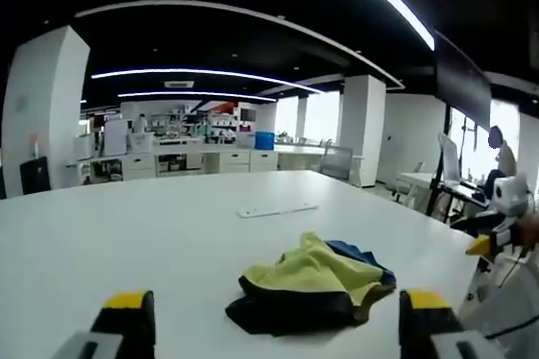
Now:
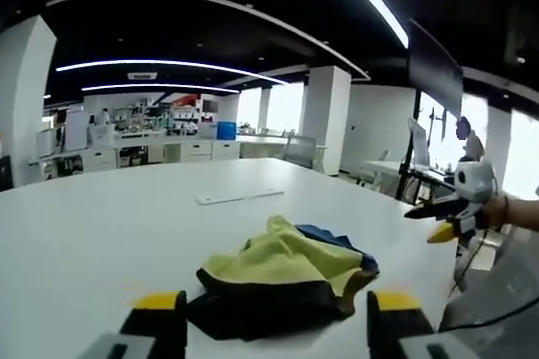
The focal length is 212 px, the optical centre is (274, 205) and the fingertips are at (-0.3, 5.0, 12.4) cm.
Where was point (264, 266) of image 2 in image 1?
[295, 276]
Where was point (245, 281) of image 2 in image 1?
[279, 288]
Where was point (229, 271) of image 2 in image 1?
[266, 279]
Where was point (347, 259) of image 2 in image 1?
[368, 274]
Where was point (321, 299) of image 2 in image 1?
[339, 307]
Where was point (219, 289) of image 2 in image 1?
[256, 294]
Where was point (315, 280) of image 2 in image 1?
[337, 291]
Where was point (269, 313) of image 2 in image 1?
[295, 316]
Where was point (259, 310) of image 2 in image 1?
[288, 313]
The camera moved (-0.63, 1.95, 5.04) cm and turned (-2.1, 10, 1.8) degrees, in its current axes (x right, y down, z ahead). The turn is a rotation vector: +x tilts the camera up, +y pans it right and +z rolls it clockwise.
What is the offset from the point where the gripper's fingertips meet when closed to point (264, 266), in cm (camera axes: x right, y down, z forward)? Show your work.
In image 1: (295, 276)
Lens distortion: small
Corrected for the turn = (295, 276) rotated by (2.1, -10, -1.8) degrees = (260, 267)
Shift in x = 260 − 264 = -4 px, too small to triangulate
Depth by eye ≈ 26.7 cm
Right of the camera ≈ -1.3 cm
Down from the camera ≈ 7.9 cm
Offset = (right, down, depth) − fingertips = (-1.3, 7.9, 26.7) − (-0.3, 5.0, 12.4) = (-1.0, 2.9, 14.3) cm
Between the fingers? no
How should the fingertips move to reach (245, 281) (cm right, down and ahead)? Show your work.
In image 1: (279, 288)
Lens distortion: small
Corrected for the turn = (279, 288) rotated by (2.1, -10, -1.8) degrees = (244, 280)
Shift in x = 244 − 245 = -1 px, too small to triangulate
Depth by eye ≈ 24.4 cm
Right of the camera ≈ -3.5 cm
Down from the camera ≈ 9.2 cm
Offset = (right, down, depth) − fingertips = (-3.5, 9.2, 24.4) − (-0.3, 5.0, 12.4) = (-3.2, 4.2, 12.0) cm
Between the fingers? no
